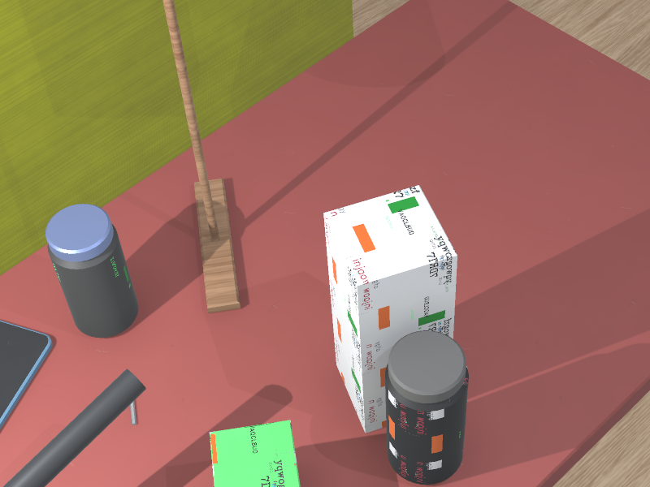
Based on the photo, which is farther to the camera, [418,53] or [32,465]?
[418,53]

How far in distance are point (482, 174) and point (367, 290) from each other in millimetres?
371

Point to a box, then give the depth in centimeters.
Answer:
(385, 288), 84.3 centimeters

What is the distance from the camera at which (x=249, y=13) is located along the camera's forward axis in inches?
57.89

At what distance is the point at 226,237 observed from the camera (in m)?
1.12

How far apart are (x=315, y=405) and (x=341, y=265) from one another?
19.0 cm

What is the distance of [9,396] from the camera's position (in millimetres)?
1022

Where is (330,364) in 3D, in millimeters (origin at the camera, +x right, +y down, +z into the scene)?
(5, 107, 1035)

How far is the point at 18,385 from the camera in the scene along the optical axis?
1029 millimetres

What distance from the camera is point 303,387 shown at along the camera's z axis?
102.1 centimetres

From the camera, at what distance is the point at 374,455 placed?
38.34 inches

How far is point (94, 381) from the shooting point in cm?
103.6

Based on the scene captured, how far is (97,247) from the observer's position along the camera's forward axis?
0.98 metres

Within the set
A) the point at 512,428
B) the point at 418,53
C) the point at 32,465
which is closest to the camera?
the point at 32,465

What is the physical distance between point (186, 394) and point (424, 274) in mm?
284

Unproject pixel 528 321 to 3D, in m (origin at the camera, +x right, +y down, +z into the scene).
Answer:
(0.184, 0.071, 1.052)

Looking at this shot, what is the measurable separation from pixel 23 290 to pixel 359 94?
0.41 m

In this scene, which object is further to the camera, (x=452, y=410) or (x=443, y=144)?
(x=443, y=144)
